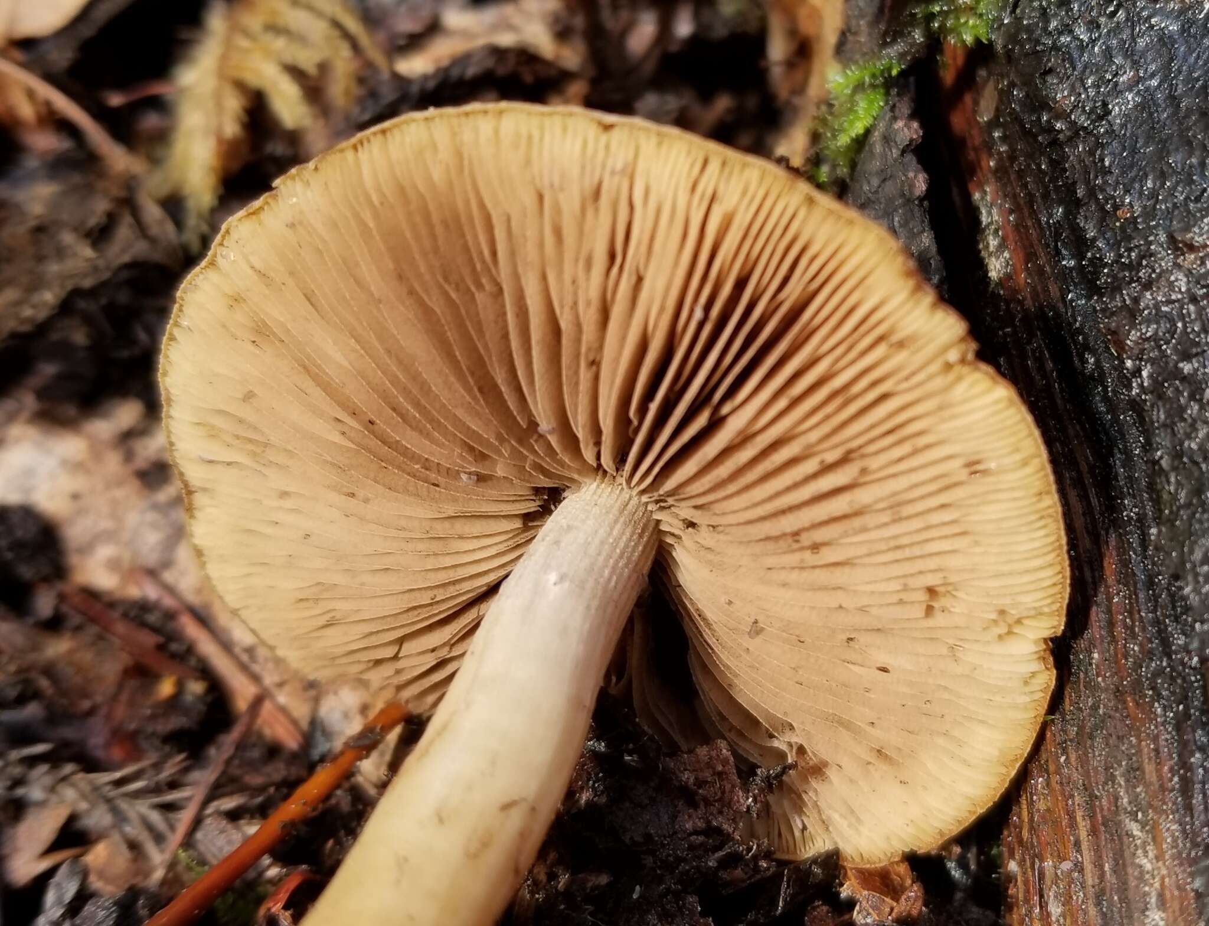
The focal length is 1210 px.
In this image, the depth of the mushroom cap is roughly 6.4 cm.
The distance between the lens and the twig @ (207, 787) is 8.2 cm.
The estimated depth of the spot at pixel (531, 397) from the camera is 6.6 cm.
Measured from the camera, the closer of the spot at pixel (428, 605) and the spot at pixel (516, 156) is the spot at pixel (516, 156).
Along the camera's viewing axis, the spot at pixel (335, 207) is 5.9 cm out.
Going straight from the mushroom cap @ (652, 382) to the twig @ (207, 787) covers 4.3 cm.
